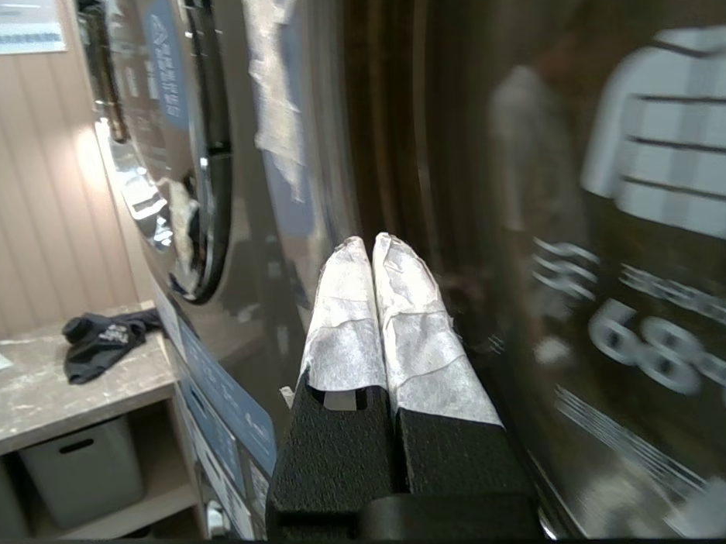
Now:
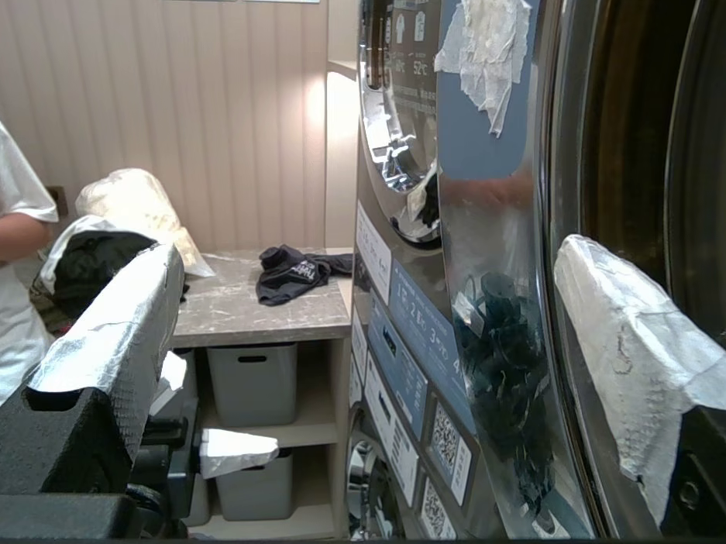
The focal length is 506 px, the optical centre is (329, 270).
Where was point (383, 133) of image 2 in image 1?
[143, 187]
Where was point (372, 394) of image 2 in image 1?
[202, 454]
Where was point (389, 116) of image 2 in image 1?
[143, 170]
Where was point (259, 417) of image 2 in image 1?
[101, 505]
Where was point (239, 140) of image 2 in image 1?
[8, 209]
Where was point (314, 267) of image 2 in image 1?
[125, 329]
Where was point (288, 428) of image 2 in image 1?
[139, 506]
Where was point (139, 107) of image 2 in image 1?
out of view
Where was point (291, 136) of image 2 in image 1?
[70, 193]
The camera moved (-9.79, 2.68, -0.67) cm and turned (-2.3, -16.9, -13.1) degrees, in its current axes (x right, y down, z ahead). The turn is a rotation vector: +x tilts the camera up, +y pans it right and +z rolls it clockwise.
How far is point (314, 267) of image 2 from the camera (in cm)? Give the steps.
Match in image 1: (125, 329)
Lens distortion: small
Corrected for the turn = (125, 329) rotated by (2.3, 16.9, 13.1) degrees = (278, 277)
Parallax in x = 278 - 314 = -36 px
Pixels from centre = 278 - 329 = -51 px
Depth = (focal length · move right - pixels from centre · move ahead) / parallax = (506 · (-9.79) - (-51) · (-0.67)) / (-36) = (-4953.74 - 34.17) / (-36) = -4987.91 / (-36) = 138.6 cm
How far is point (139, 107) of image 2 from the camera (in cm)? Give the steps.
Match in image 1: out of view, so can't triangulate
Depth by eye ≈ 138.9 cm
